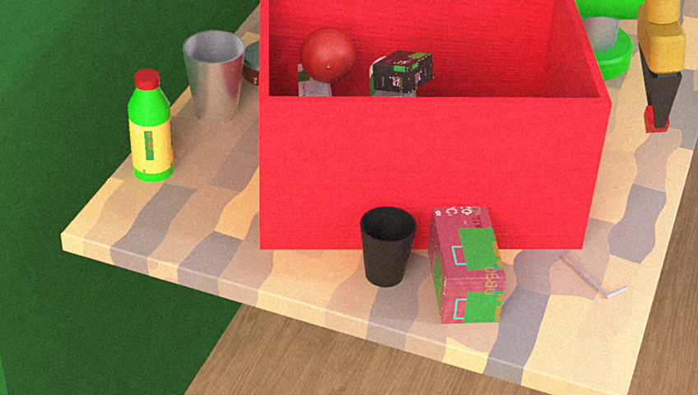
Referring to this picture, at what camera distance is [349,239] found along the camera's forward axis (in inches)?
61.07

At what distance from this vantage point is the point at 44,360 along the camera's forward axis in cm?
187.8

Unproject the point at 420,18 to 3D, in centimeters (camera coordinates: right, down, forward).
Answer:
(9.5, -23.9, 169.4)

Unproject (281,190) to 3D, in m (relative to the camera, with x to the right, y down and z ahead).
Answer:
(-0.080, -0.008, 1.497)

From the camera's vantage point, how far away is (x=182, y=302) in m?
2.360

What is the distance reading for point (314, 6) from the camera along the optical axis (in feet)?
5.495

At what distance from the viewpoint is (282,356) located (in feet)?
8.490

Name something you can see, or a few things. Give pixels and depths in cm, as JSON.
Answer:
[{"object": "box", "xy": [465, 265], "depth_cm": 144.0}]

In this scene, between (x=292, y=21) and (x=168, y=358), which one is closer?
(x=292, y=21)

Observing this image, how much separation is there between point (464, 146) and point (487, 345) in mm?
229

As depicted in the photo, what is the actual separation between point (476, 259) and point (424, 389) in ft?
3.704

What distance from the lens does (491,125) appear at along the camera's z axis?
4.764 feet

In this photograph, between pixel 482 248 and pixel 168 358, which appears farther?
pixel 168 358

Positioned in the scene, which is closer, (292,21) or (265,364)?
(292,21)

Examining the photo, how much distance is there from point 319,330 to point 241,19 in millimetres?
714

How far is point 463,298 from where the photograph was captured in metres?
1.442

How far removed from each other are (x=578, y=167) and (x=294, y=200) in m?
0.338

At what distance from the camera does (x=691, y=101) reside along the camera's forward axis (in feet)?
6.048
